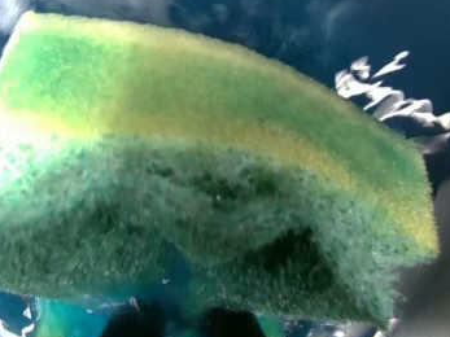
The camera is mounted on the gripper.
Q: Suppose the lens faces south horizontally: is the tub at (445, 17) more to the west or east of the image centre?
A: West
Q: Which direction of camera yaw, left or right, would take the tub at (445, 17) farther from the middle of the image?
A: Left
